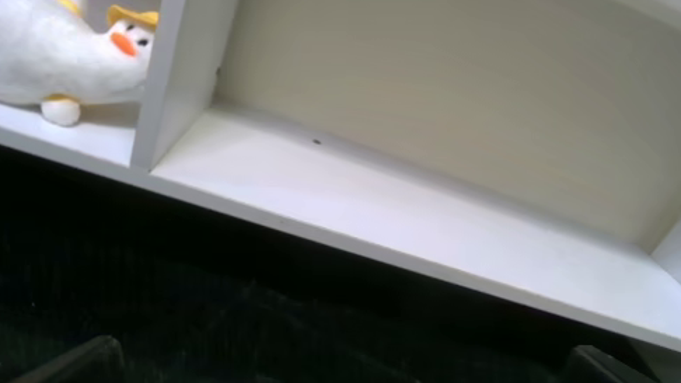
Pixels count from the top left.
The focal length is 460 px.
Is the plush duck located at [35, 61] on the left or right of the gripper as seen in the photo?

left

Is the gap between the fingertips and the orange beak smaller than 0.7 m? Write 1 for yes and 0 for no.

1

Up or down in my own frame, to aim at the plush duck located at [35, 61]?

up

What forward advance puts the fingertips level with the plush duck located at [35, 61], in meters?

0.226

